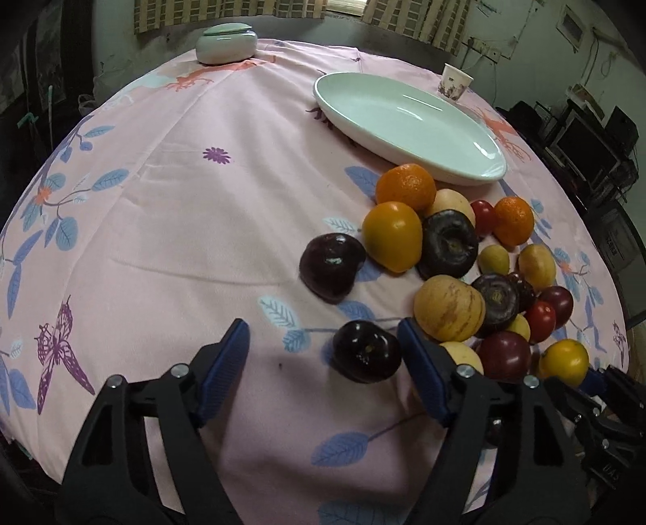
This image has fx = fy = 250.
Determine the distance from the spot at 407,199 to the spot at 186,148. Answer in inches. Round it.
They're about 8 in apart.
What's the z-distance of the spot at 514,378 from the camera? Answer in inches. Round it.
Around 4 in.
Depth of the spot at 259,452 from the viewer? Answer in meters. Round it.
Its depth is about 0.08 m.
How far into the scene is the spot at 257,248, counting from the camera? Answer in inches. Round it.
Its depth is about 6 in.
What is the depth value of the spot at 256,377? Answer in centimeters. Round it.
That's 10 cm.
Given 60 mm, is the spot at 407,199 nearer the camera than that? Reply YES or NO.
NO.
